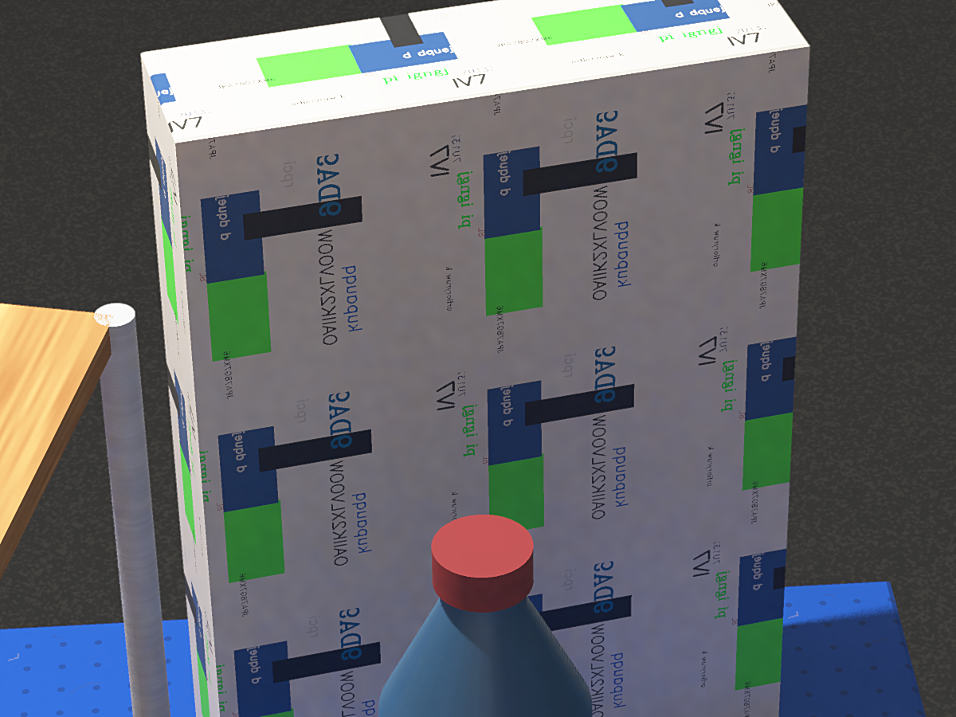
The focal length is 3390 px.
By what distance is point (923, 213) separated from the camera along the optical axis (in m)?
2.841

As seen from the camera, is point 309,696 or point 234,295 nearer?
point 234,295

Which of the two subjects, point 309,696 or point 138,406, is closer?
point 138,406

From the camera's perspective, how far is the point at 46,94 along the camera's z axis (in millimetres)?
3025

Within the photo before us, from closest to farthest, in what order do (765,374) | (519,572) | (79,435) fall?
(519,572)
(765,374)
(79,435)

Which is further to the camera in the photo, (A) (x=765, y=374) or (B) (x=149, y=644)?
(A) (x=765, y=374)

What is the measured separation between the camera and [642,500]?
1155 millimetres

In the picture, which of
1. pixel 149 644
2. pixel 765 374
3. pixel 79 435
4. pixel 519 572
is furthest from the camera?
pixel 79 435

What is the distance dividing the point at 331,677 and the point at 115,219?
172.5 cm

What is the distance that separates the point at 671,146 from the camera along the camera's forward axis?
1077 millimetres

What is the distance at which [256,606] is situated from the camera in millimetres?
1136

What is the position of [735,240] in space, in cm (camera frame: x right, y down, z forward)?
(8.4, -3.9, 110.4)

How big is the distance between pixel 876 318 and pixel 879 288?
4.3cm

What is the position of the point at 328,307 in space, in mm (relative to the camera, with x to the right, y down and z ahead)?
(-47, -16, 1076)

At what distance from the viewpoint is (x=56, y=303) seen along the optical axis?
9.026 ft

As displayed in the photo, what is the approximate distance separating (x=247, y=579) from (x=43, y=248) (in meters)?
1.721

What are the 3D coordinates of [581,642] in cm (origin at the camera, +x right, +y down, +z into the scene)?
(3.6, 9.9, 118.4)

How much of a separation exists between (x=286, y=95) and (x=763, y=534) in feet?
0.820

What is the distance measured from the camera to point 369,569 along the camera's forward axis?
114.0 cm

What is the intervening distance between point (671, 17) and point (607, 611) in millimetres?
219

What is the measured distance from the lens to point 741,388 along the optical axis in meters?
1.139

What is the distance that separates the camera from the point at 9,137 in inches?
116.74

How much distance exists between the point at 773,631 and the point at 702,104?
0.738 ft
